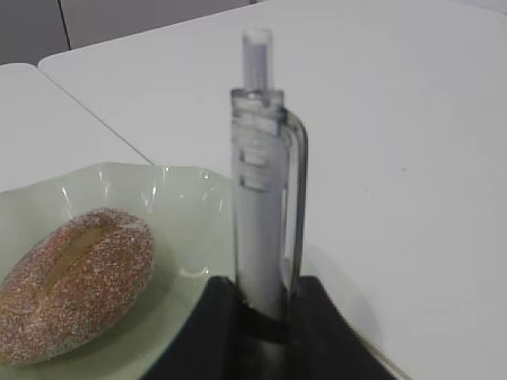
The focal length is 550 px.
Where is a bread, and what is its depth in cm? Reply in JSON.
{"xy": [76, 283], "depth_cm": 28.8}
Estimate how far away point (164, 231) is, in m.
0.37
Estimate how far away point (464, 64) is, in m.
0.65
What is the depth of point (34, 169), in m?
0.49
